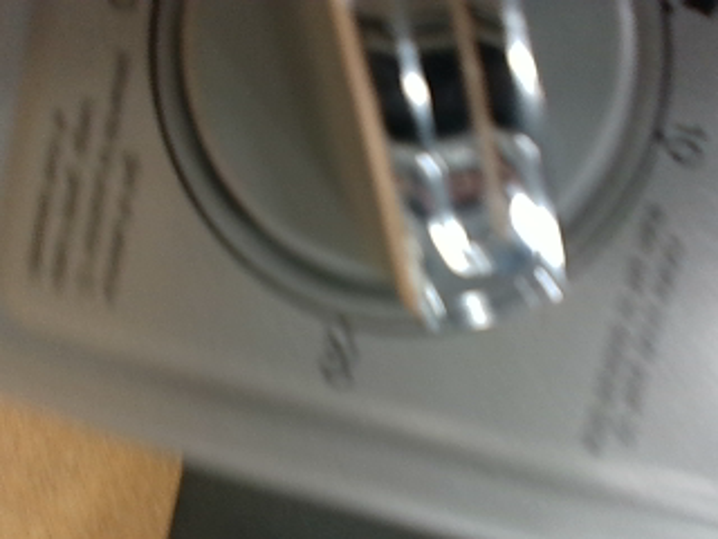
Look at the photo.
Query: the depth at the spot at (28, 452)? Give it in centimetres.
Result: Approx. 24.5 centimetres
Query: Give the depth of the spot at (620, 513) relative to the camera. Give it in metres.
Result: Approx. 0.063 metres
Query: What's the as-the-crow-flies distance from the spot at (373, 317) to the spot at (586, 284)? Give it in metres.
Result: Approx. 0.019 metres
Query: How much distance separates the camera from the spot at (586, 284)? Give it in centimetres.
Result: Approx. 6.0 centimetres
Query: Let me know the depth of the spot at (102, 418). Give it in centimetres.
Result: Approx. 6.3 centimetres
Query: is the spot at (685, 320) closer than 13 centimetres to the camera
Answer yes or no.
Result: Yes
